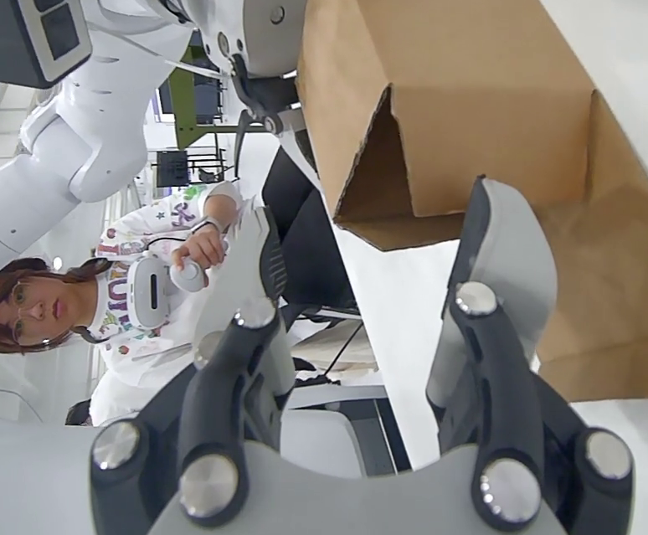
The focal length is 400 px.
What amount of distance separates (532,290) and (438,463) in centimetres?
4.0

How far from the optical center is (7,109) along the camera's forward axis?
16.973ft

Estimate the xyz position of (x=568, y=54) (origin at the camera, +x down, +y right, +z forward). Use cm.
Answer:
(-7.3, 8.3, 11.7)

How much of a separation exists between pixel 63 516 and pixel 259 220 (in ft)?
1.318

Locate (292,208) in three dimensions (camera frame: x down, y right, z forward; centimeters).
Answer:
(-12.5, -7.2, 84.1)

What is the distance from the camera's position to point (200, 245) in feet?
2.831

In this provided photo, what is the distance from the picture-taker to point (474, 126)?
10.9 centimetres

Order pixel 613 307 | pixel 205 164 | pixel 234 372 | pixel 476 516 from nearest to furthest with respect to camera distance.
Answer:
pixel 476 516 < pixel 234 372 < pixel 613 307 < pixel 205 164

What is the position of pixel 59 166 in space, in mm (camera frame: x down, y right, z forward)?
(-115, -299, 463)

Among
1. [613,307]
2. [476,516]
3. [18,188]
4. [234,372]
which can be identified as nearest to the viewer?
[476,516]

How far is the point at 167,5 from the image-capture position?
0.697ft

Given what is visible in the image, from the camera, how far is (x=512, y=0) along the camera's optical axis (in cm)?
12.3

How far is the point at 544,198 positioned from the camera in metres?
0.127

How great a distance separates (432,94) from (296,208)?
2.430 feet

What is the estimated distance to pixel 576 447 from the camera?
63mm

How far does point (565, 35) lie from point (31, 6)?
187 mm

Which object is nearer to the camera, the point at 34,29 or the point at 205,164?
the point at 34,29

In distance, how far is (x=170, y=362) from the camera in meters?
0.937

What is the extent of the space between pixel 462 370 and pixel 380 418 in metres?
0.556

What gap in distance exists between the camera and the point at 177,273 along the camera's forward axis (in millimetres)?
876

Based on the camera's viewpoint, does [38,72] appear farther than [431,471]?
Yes

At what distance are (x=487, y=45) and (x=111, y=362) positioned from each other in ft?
3.278

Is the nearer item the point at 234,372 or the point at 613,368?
the point at 234,372
